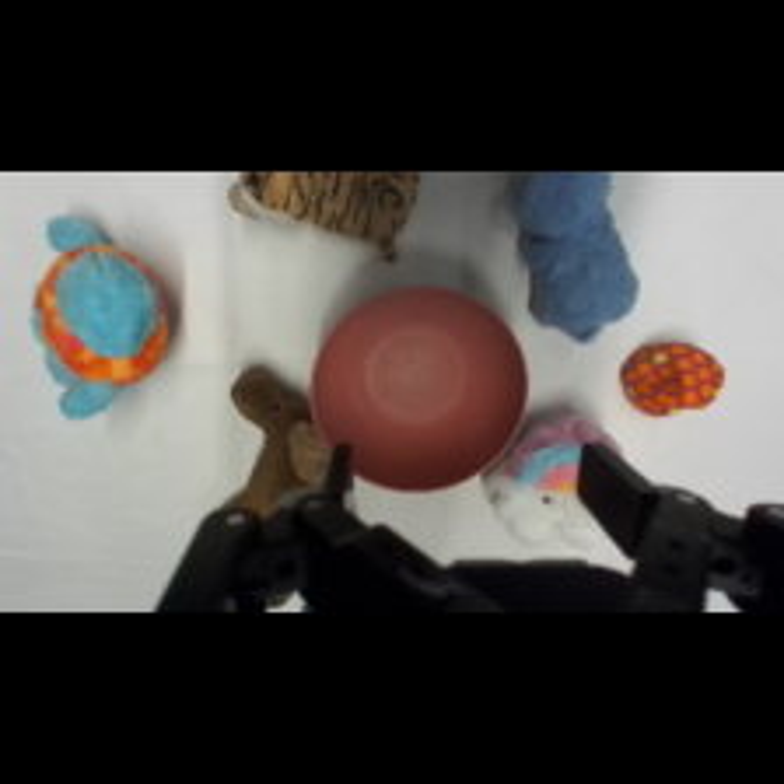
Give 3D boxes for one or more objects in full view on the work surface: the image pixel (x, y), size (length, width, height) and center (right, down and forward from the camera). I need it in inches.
- blue orange turtle plush: [99, 313], [6.2, 3.8, 2.6], [-9.2, -2.2, 13.8] in
- blue plush toy: [582, 274], [5.0, 2.9, 2.8], [5.4, -4.3, 13.1] in
- orange patterned plush ball: [677, 376], [2.5, 2.1, 2.5], [9.2, -0.6, 14.5] in
- pink bowl: [428, 386], [6.8, 6.6, 2.2], [0.9, -0.2, 14.8] in

